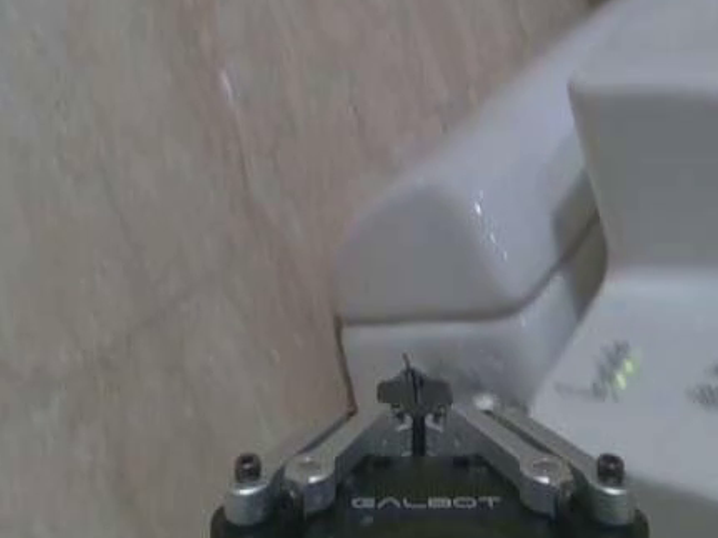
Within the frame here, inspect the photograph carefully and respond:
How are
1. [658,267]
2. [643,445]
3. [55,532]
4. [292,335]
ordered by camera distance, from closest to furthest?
[643,445] < [658,267] < [55,532] < [292,335]

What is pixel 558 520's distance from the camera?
0.398 feet

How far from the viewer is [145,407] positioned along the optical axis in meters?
0.359

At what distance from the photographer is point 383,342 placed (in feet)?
1.300

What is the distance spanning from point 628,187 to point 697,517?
122mm

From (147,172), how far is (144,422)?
0.131m

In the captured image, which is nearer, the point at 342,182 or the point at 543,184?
the point at 543,184

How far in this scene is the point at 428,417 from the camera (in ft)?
0.568

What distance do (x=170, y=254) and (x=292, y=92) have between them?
0.145 metres

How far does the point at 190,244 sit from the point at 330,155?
140 mm

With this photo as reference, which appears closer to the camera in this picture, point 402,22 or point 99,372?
point 99,372

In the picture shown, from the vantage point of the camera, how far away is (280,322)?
42.0 centimetres

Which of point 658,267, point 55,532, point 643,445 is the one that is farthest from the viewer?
point 55,532

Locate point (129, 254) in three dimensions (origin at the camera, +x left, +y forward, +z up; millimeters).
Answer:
(156, 379, 8)

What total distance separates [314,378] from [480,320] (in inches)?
6.01

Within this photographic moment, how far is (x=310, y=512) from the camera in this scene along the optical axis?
0.124m

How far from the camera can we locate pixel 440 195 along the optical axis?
335 mm

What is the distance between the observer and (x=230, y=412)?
0.390 metres

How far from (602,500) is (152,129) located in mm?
366

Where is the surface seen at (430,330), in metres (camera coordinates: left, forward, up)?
(-0.047, 0.360, -0.030)

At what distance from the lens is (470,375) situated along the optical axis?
0.346 m

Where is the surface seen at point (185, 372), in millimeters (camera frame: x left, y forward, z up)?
(116, 375, -51)

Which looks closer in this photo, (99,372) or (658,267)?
(658,267)
